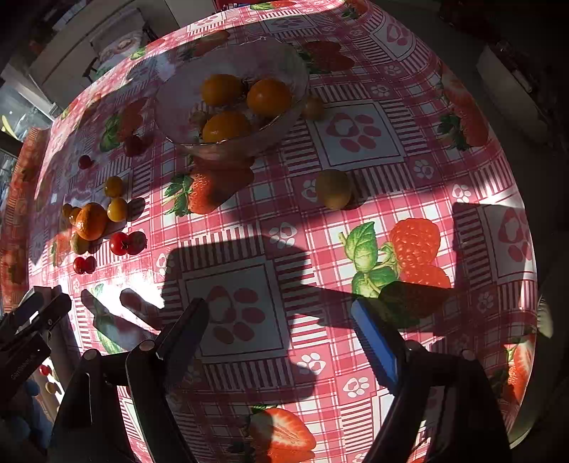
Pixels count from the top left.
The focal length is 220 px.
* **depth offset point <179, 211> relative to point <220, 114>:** 1.1 in
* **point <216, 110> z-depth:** 6.9 in
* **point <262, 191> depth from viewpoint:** 6.4 in
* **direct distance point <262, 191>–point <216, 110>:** 3.9 in
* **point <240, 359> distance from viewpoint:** 5.7 in
